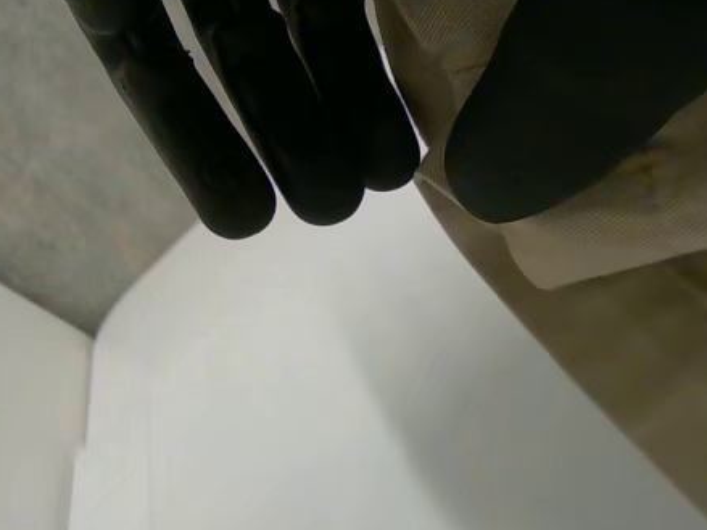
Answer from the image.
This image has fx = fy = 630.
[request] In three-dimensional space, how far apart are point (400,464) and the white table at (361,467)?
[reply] 2.1 centimetres
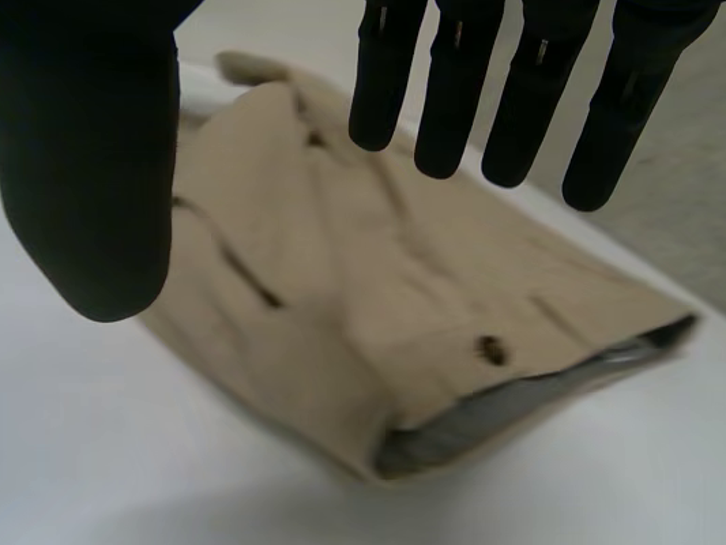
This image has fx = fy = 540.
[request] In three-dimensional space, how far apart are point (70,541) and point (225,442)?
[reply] 6.2 centimetres
